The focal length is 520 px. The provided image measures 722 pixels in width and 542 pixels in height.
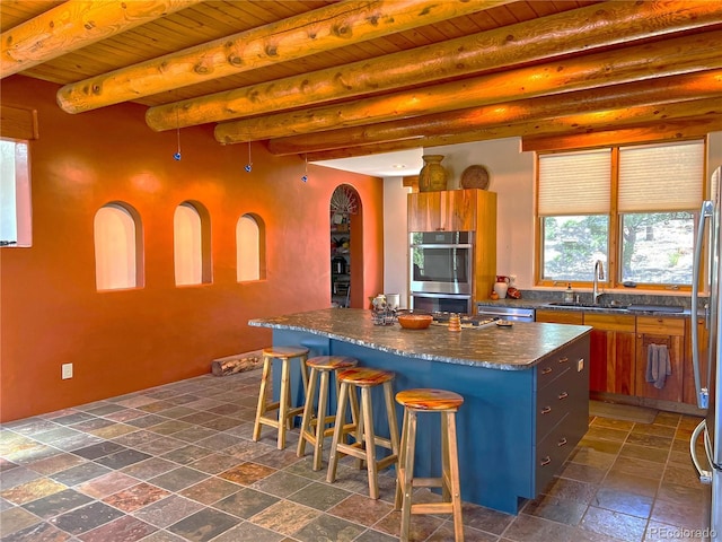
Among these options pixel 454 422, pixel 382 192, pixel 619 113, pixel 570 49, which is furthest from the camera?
pixel 382 192

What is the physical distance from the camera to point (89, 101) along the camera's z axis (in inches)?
163

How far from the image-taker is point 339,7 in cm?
280

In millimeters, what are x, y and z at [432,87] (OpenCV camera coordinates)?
(574, -1468, 4133)

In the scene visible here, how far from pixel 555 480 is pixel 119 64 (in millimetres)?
4215

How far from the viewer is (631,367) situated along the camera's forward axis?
14.8 ft

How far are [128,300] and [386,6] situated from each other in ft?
12.1

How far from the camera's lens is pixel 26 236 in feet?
13.8

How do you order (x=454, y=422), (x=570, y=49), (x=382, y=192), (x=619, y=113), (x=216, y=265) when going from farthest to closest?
(x=382, y=192) → (x=216, y=265) → (x=619, y=113) → (x=570, y=49) → (x=454, y=422)

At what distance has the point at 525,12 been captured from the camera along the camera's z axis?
2.98m

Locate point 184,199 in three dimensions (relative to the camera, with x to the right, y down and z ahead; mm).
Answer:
(-1864, -756, 5449)

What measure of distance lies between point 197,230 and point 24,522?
11.9 feet

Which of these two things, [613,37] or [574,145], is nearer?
[613,37]

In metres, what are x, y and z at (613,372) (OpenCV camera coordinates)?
(2.25, 0.90, 4.60)

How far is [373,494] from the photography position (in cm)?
284

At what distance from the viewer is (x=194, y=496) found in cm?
288

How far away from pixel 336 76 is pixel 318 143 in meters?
2.15

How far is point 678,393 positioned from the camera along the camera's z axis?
4.34 metres

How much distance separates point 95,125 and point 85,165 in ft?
1.27

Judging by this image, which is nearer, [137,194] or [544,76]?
[544,76]

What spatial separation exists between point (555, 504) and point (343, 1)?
295 centimetres

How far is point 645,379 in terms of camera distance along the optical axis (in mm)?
4449

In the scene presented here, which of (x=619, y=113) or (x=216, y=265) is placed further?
(x=216, y=265)
